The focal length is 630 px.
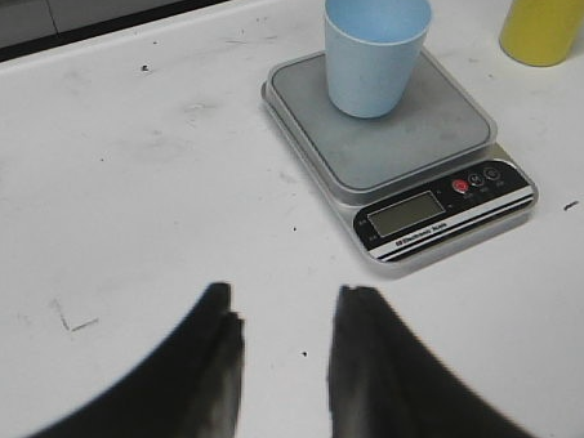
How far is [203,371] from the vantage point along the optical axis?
8.7 centimetres

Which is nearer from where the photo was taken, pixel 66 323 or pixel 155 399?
pixel 155 399

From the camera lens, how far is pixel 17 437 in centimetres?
37.5

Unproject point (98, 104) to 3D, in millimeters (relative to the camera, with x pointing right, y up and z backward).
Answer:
(-163, 96, -532)

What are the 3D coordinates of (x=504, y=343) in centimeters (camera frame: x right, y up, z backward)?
(13.8, -8.1, -41.7)

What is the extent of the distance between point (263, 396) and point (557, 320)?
202mm

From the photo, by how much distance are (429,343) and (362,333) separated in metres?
0.33

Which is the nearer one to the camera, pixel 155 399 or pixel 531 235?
pixel 155 399

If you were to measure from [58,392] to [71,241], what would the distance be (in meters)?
0.11

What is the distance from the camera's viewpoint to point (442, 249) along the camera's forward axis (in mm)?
443

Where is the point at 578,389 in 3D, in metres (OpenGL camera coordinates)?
(0.178, -0.106, -0.401)

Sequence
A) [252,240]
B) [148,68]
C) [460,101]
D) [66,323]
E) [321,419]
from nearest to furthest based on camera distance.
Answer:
[321,419] → [66,323] → [252,240] → [460,101] → [148,68]

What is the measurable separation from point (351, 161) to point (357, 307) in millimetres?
353

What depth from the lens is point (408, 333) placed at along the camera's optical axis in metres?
0.10

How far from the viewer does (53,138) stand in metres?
0.51

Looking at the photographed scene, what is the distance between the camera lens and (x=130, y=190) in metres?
0.48

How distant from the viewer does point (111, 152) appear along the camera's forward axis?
1.649 feet

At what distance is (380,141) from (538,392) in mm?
199

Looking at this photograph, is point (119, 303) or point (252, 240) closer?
point (119, 303)

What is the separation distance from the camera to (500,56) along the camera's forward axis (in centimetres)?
58.6

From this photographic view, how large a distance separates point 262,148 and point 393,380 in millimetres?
432

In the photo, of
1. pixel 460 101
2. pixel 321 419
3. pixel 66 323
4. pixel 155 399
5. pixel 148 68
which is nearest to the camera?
pixel 155 399

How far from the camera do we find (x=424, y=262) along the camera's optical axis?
44.9 cm
